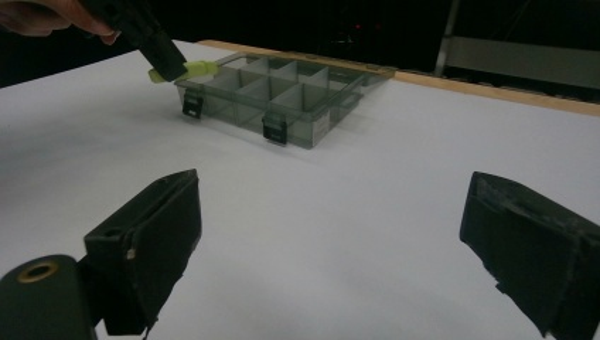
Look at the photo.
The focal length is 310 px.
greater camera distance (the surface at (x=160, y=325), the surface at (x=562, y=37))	The surface at (x=562, y=37)
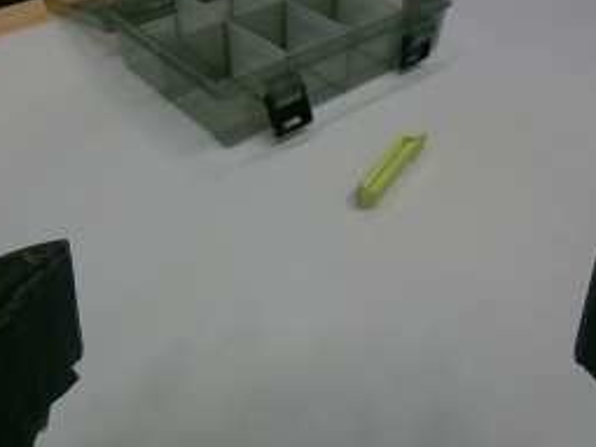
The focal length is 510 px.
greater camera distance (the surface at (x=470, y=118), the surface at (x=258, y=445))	The surface at (x=470, y=118)
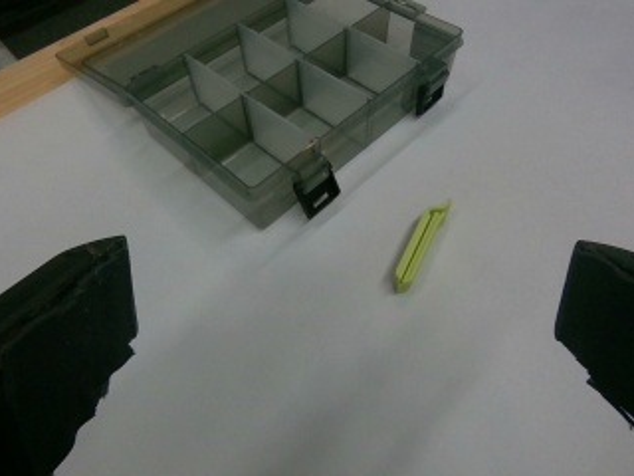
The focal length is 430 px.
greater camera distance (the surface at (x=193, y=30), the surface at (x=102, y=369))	The surface at (x=193, y=30)
